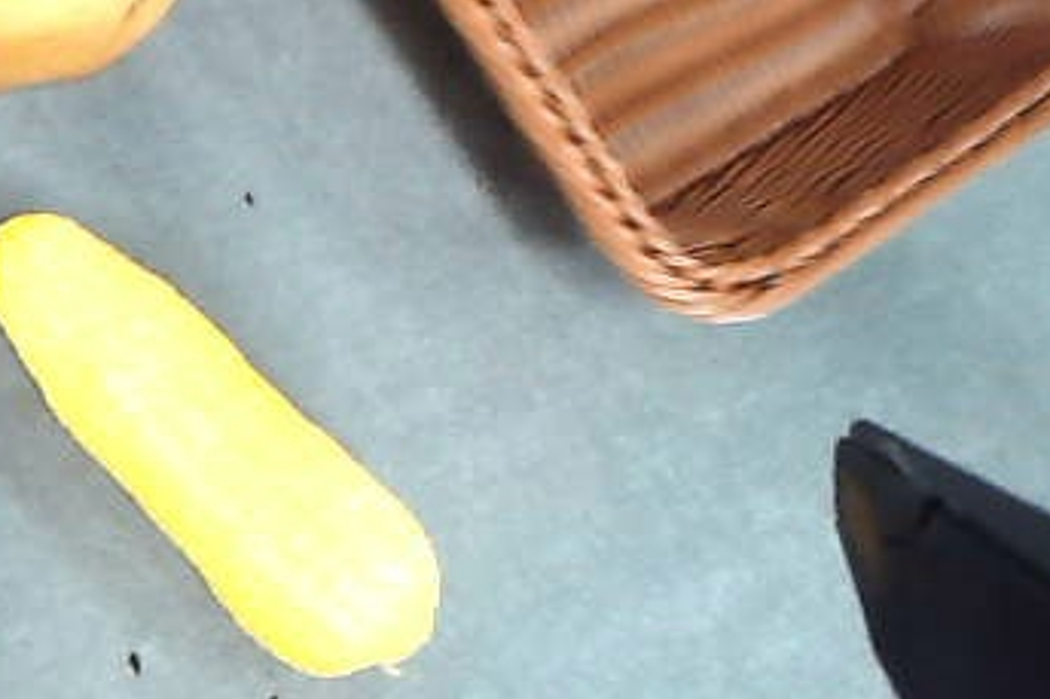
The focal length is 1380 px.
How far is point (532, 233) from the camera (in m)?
0.406
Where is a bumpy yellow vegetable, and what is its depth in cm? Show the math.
Position in the image: (300, 541)
Opposite edges: (143, 509), (265, 380)
Size in the image = √((265 − 143)² + (509 − 380)²) = 178 px
Real size ≈ 3.9 cm
Distance = focal length × real size / size in the image = 1380 × 3.9 / 178 = 30.2 cm
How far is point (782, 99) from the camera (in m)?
0.442
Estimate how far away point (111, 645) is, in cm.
32.1
